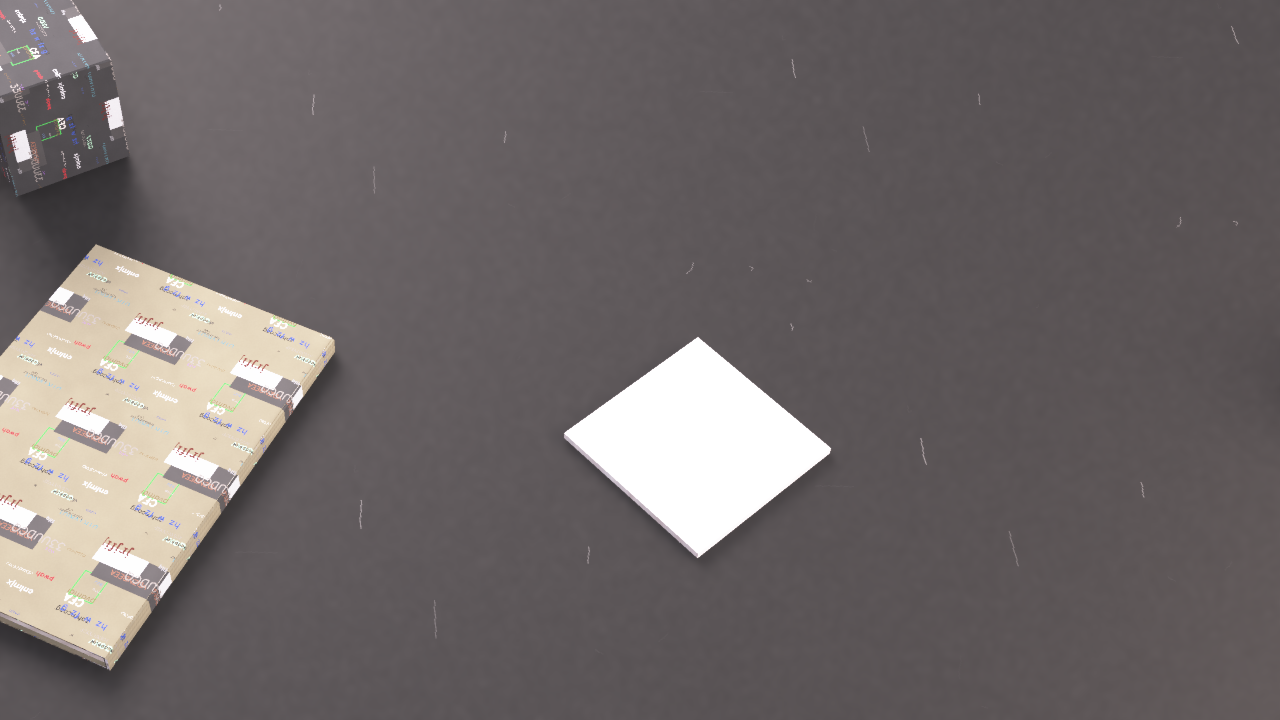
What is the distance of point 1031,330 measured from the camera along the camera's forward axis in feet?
3.409

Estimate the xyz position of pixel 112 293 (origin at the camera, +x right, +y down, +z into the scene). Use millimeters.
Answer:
(-274, -34, 995)

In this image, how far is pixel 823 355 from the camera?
1017mm

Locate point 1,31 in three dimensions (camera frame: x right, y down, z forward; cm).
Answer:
(-34.0, -17.5, 102.1)

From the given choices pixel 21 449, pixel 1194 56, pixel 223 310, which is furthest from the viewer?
pixel 1194 56

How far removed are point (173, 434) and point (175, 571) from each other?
76 mm

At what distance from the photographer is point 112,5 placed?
3.761ft

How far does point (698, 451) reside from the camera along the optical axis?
3.173ft

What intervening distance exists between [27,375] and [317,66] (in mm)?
273

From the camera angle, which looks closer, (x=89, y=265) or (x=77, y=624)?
(x=77, y=624)

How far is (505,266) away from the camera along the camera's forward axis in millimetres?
1040

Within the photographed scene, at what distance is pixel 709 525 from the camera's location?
93.9 cm

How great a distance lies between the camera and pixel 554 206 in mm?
1070

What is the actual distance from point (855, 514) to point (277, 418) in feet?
0.956

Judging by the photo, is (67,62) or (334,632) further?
(67,62)

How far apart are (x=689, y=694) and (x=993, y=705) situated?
5.59 inches

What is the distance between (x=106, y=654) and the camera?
86.4cm
